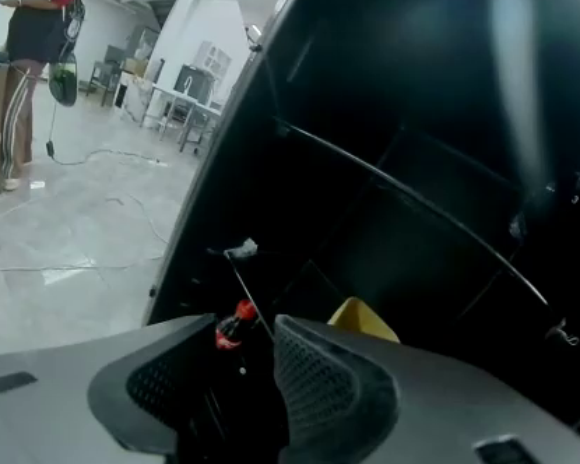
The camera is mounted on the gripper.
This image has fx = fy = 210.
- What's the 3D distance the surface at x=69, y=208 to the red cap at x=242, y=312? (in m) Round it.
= 1.4
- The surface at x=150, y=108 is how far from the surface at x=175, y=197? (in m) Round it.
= 2.5
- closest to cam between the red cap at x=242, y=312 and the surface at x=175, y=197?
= red cap at x=242, y=312
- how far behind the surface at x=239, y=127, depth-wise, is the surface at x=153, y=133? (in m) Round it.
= 2.5
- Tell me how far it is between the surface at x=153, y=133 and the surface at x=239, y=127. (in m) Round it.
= 3.5
